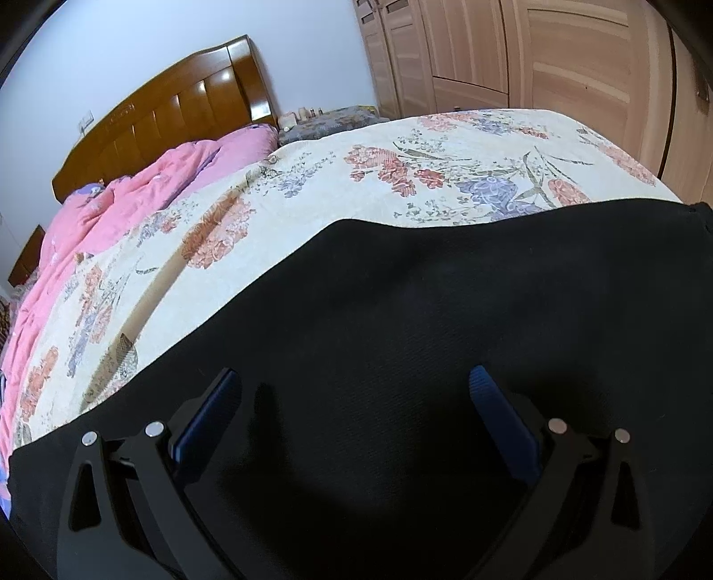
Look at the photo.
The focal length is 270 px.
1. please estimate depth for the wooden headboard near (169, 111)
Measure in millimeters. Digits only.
1020
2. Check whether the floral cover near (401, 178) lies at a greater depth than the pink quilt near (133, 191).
No.
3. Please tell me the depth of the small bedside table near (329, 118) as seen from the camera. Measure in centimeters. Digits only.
124.1
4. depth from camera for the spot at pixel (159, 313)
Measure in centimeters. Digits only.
20.0
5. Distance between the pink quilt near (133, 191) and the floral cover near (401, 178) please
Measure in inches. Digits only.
49.5
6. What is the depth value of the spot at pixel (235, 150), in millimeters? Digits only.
920
